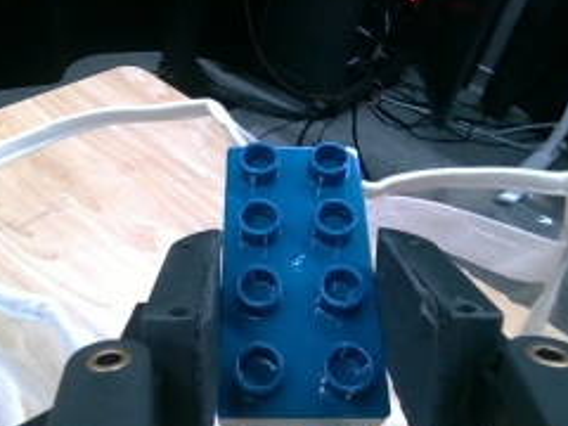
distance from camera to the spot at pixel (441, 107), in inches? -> The depth is 66.6 in.
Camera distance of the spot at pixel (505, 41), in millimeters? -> It's about 1944 mm away.
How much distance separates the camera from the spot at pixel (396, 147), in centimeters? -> Depth: 174.8 cm.
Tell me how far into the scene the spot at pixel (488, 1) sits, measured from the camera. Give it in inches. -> Estimated at 56.2 in.
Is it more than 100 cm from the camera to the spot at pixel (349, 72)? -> yes
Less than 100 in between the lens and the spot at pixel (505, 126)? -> yes
